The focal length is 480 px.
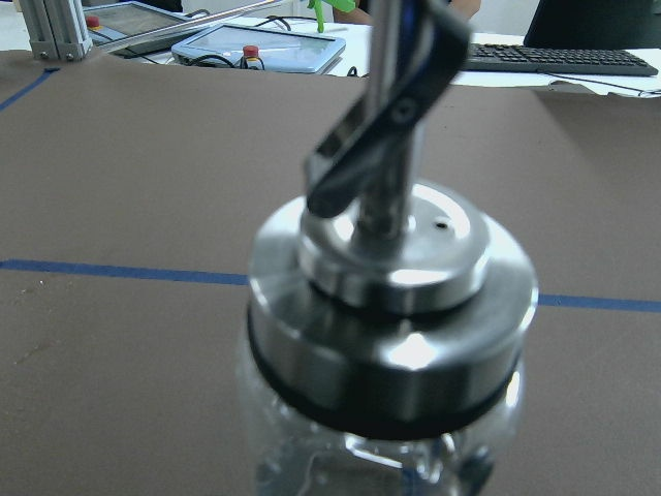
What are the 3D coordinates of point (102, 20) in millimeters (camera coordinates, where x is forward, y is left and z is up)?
(1009, 485, 480)

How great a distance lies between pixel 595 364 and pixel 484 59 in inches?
34.10

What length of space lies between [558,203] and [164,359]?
0.344 m

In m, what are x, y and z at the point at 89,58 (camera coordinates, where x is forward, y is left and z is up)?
(0.610, 0.310, 0.241)

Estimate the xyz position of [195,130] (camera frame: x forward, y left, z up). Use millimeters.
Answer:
(487, 139, 118)

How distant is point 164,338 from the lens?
0.278m

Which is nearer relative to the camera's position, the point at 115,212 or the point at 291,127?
the point at 115,212

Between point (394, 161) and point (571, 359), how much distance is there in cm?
21.4

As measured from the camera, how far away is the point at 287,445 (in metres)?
0.196

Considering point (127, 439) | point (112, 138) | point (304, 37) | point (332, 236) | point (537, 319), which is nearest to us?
point (332, 236)

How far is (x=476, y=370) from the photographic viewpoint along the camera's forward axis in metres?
0.143

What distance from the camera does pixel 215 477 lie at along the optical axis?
0.217 metres

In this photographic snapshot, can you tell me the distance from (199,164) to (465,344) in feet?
1.142

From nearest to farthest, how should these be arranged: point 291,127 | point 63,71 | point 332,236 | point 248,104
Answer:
point 332,236 < point 291,127 < point 248,104 < point 63,71

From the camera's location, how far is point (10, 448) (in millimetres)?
221

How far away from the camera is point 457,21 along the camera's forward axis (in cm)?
11.7

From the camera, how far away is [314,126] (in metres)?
0.509

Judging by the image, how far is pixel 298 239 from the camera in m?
0.159

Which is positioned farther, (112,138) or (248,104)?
(248,104)

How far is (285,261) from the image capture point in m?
0.163

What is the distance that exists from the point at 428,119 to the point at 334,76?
161mm

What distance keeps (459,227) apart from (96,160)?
37.9 cm

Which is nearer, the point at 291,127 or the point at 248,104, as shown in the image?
the point at 291,127
